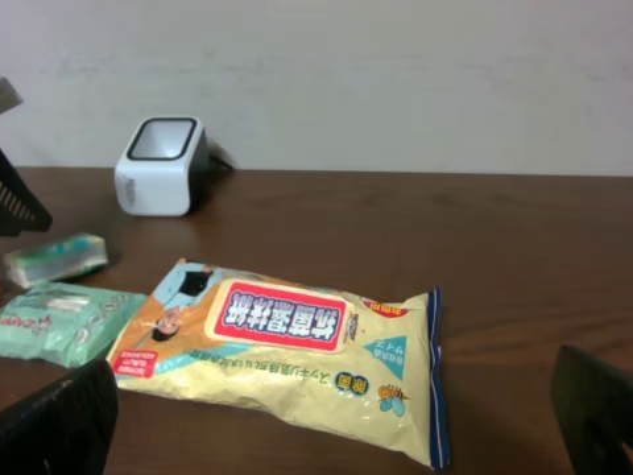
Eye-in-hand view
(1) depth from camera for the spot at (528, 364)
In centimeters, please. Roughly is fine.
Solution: 30
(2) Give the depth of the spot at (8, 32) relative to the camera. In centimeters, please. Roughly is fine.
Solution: 55
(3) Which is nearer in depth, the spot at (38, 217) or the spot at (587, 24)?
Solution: spot at (38, 217)
